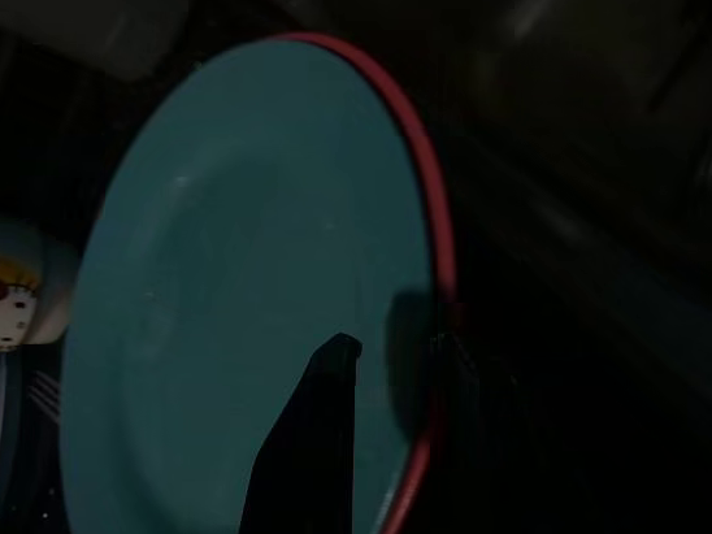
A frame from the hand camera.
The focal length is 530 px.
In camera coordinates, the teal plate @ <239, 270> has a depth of 7.7 inches.
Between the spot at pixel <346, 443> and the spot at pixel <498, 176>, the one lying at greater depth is the spot at pixel <498, 176>.
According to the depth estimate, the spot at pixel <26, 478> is 13.4 inches from the camera.
